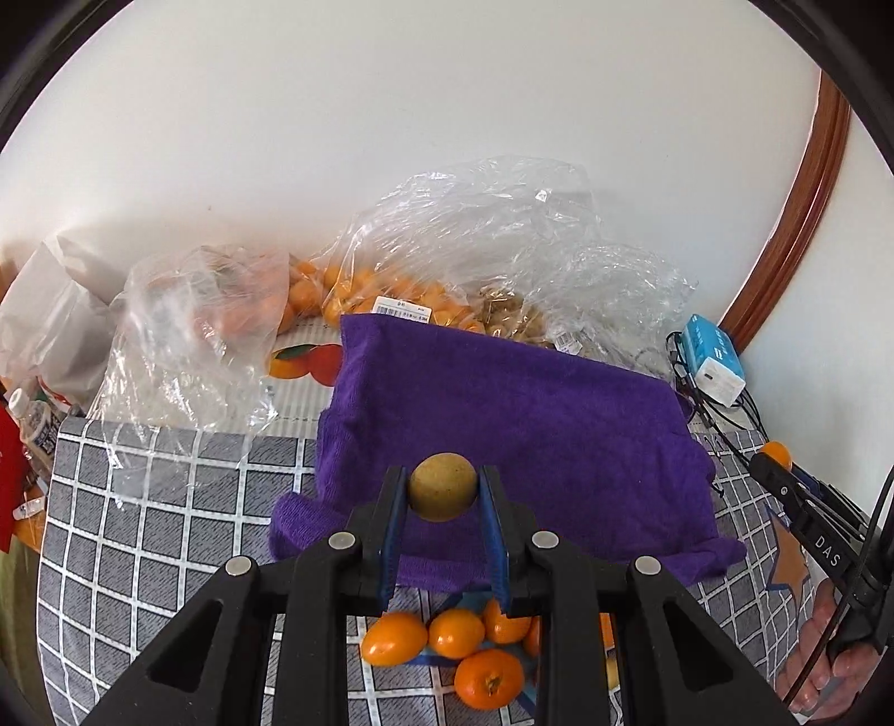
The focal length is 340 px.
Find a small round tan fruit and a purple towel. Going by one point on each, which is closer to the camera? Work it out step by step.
Small round tan fruit: at (442, 487), depth ≈ 10.7 cm
Purple towel: at (588, 442), depth ≈ 29.6 cm
Depths: 10.7 < 29.6
Answer: small round tan fruit
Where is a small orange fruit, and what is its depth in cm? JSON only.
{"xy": [457, 631], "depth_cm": 16.1}
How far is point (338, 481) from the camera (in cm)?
19.9
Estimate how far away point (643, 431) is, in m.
0.320
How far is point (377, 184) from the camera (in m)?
0.317
